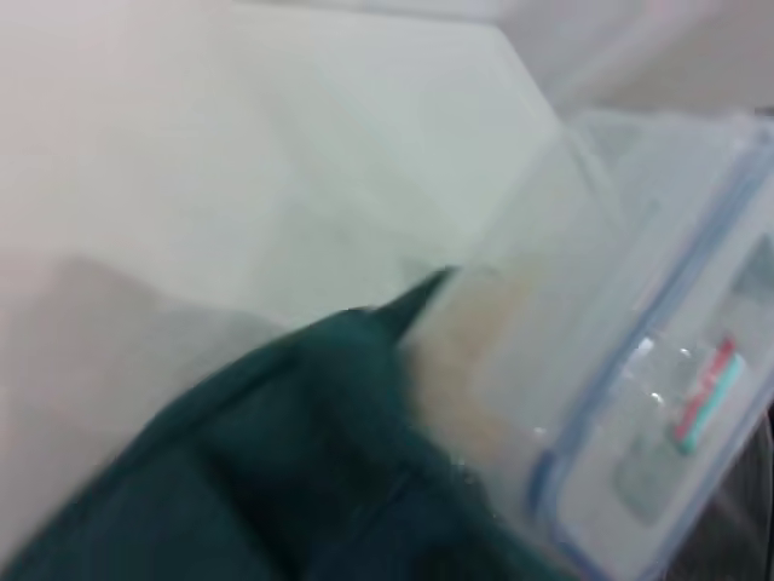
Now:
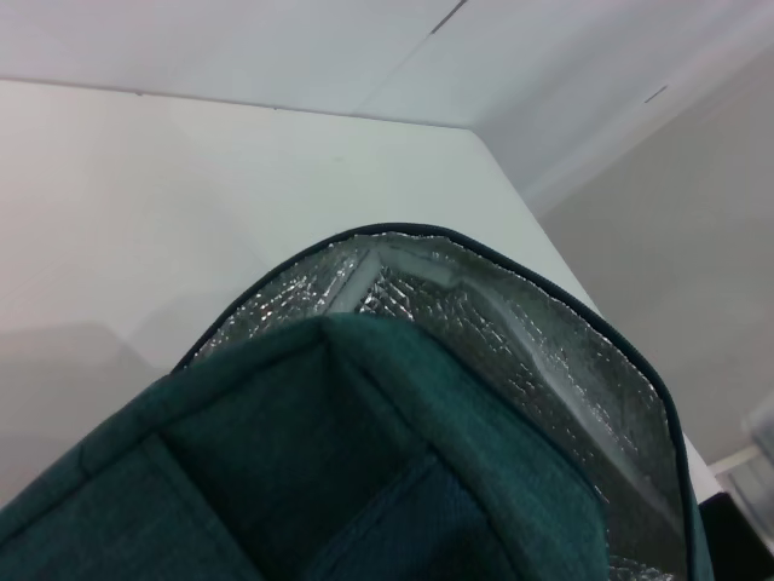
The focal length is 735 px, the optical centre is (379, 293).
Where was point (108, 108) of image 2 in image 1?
[124, 18]
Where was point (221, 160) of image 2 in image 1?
[243, 72]
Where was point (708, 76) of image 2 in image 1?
out of view
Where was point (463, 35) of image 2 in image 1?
out of view
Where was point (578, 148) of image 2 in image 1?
[625, 53]
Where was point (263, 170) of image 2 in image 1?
[286, 82]
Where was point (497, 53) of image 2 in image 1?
out of view
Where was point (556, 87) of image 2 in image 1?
out of view
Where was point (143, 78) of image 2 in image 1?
out of view
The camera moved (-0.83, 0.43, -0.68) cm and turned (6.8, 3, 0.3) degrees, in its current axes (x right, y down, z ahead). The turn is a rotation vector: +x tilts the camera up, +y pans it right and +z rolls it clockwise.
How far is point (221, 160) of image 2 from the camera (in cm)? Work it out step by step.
In image 1: (243, 72)
Lens distortion: small
Corrected for the turn = (243, 72) rotated by (-6.8, -3, -0.3) degrees = (206, 163)
Shift in x = 206 - 221 = -15 px
Pixels from centre = 206 - 379 = -173 px
Depth = (focal length * move right - pixels from centre * move ahead) / shift = (735 * (-0.83) - (-173) * (-0.68)) / (-15) = (-610.05 - 117.64) / (-15) = -727.69 / (-15) = 48.5 cm
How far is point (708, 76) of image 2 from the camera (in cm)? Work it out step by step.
In image 1: out of view, so can't triangulate
Depth by eye ≈ 121.6 cm
